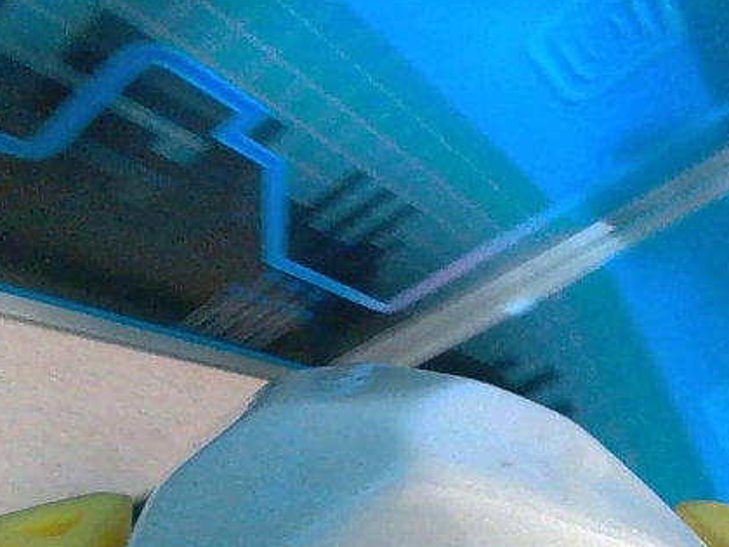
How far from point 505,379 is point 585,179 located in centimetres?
27.0

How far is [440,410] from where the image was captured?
7.7 cm

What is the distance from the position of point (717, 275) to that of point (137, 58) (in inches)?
24.27

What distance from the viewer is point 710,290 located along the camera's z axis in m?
0.723

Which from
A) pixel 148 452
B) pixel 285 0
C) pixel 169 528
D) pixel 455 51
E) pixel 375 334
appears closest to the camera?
pixel 169 528

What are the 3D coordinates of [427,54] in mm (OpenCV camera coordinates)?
(50, -173, 534)

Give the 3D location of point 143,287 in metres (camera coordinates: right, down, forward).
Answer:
(-0.227, 0.015, 0.706)

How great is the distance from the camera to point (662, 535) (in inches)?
2.57

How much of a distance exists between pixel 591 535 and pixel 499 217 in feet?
2.335

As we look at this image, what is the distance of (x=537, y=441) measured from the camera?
0.077 metres

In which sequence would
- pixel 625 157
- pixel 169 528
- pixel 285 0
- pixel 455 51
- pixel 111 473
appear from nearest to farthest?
pixel 169 528 < pixel 285 0 < pixel 455 51 < pixel 111 473 < pixel 625 157

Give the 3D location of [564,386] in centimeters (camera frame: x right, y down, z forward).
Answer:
(24.0, 13.5, 79.4)

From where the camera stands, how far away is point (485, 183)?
0.692m

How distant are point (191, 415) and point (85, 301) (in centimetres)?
16.1

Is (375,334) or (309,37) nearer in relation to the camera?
(309,37)

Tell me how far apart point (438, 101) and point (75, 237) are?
0.344 m

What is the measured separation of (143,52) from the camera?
474 mm

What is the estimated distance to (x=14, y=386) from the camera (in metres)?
0.584

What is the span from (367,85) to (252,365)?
43.2 cm

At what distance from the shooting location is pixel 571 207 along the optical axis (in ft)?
2.516

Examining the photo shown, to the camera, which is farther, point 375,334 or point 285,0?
point 375,334

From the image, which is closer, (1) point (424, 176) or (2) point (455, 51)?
(2) point (455, 51)

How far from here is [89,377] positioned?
647mm
